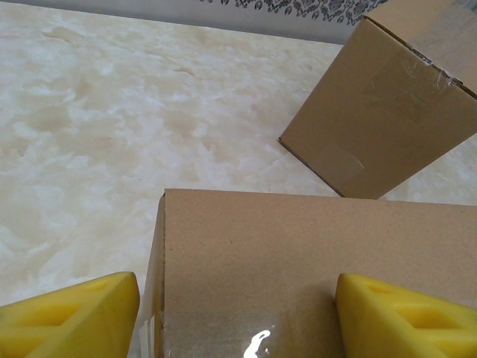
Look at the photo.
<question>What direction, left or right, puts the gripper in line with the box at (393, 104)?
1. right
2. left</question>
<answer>1. right</answer>
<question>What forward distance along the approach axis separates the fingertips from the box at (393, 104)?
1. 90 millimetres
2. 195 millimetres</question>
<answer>2. 195 millimetres</answer>
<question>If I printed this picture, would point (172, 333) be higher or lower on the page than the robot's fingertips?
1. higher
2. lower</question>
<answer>2. lower</answer>
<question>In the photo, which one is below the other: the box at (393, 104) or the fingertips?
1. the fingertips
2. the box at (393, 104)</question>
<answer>1. the fingertips</answer>
